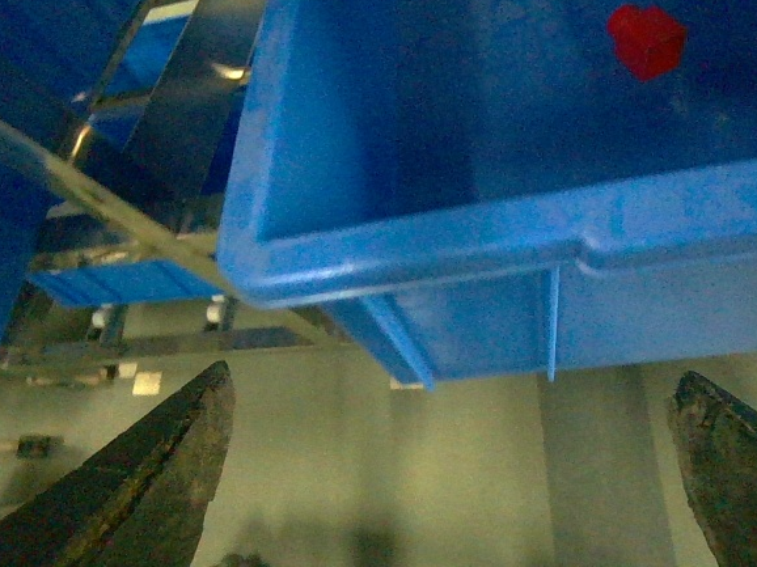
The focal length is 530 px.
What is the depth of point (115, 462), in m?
0.07
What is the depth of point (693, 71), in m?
0.39
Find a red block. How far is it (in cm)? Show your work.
Position in the image: (647, 42)
Edge pixels: (616, 9), (675, 67)
Size in the image = sqrt((675 - 616)^2 + (67 - 9)^2) = 83 px
Real size ≈ 6.2 cm
Distance from the camera = focal length * real size / size in the image = 530 * 6.2 / 83 = 39.6 cm
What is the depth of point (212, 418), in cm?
8.8
